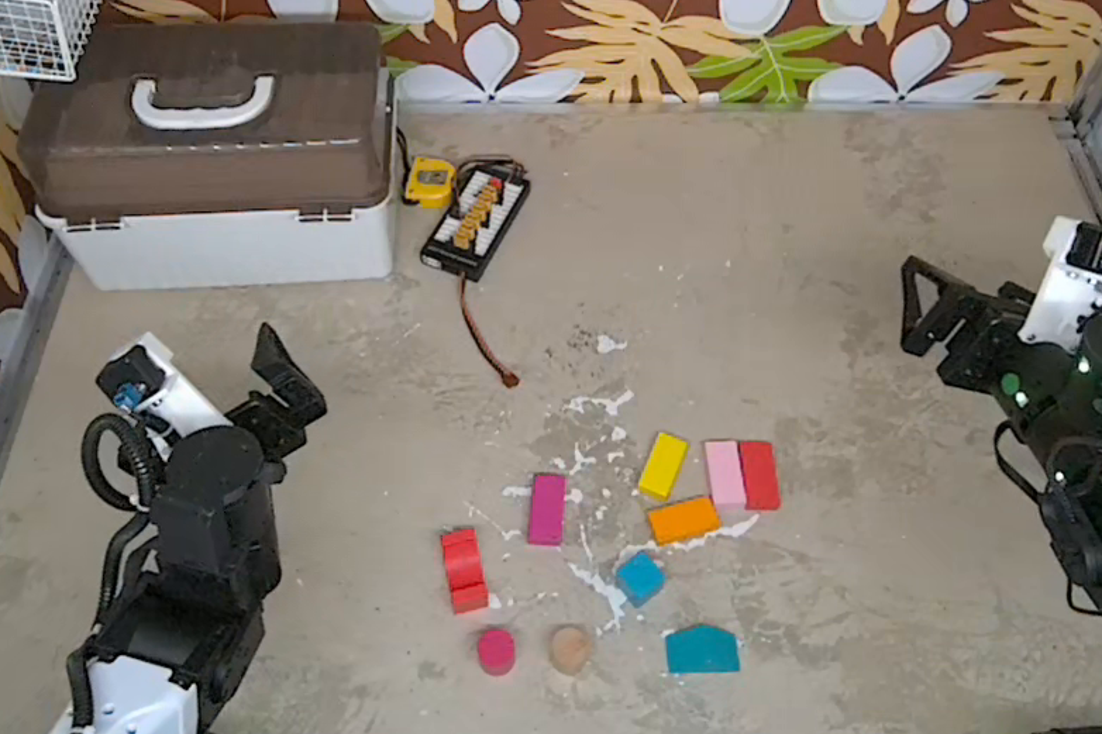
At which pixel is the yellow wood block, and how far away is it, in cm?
(664, 464), 93.9 cm
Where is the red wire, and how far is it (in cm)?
(510, 379), 100.0 cm
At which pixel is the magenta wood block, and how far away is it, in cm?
(550, 506), 91.9 cm
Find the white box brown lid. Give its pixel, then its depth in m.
(247, 154), 0.903 m
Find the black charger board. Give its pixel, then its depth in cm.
(467, 240), 108.5 cm
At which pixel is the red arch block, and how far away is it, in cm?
(465, 576), 87.8 cm
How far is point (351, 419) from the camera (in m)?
0.990
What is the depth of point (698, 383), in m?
1.007
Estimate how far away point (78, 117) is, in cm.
106.8
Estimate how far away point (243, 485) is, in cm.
61.4
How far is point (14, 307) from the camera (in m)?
1.086
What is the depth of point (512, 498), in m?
0.925
